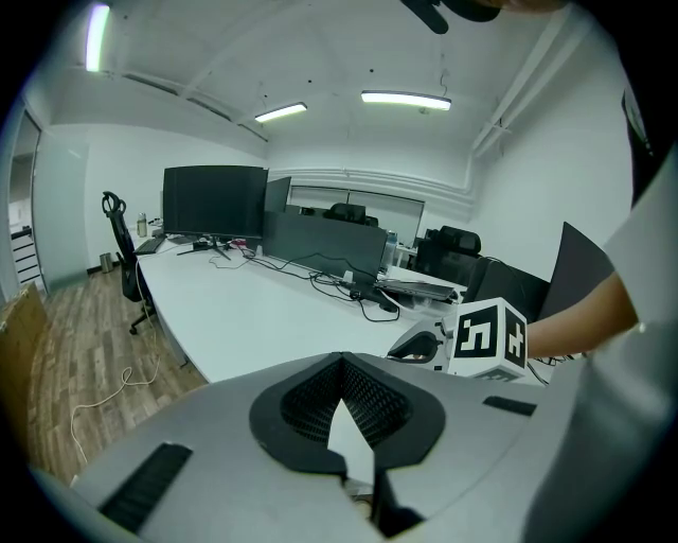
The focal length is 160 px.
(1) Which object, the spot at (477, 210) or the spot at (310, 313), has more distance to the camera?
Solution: spot at (477, 210)
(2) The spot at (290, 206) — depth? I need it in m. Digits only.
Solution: 3.68
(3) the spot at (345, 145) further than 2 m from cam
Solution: yes
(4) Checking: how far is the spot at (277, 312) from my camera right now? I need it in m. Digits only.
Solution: 0.42
